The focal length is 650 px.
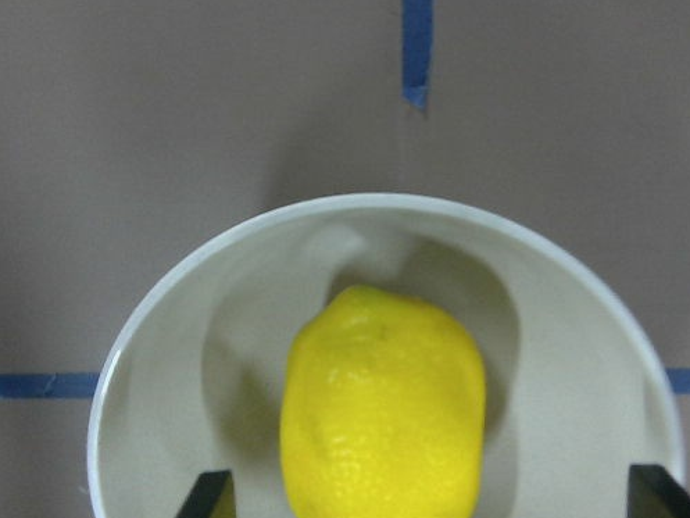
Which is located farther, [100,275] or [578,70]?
[100,275]

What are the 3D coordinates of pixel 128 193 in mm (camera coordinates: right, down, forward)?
(-75, -23, 227)

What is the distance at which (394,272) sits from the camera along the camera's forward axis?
0.732ft

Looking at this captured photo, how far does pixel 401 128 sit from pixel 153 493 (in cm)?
13.5

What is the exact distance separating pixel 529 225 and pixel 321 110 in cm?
7.9

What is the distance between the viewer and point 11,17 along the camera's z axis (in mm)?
217

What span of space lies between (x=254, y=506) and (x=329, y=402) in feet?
0.23

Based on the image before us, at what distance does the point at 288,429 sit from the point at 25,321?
0.12 m

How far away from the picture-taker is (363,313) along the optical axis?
0.18 meters

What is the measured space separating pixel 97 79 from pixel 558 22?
0.15 meters

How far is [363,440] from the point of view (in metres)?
0.17

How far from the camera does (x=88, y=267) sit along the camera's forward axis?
236mm

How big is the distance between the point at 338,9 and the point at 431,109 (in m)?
0.04

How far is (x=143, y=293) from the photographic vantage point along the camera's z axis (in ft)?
0.77

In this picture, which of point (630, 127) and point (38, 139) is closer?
point (630, 127)

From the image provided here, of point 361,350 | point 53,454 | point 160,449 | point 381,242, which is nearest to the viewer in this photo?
point 361,350

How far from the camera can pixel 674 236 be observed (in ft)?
0.69

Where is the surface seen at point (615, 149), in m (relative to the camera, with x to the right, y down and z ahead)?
(0.088, -0.036, 0.205)

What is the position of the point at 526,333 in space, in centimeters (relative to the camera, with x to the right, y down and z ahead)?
(6.1, 2.5, 21.6)

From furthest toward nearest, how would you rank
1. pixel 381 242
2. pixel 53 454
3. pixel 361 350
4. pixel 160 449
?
pixel 53 454 > pixel 381 242 > pixel 160 449 > pixel 361 350

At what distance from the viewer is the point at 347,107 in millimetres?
212

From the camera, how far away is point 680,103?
0.655 feet
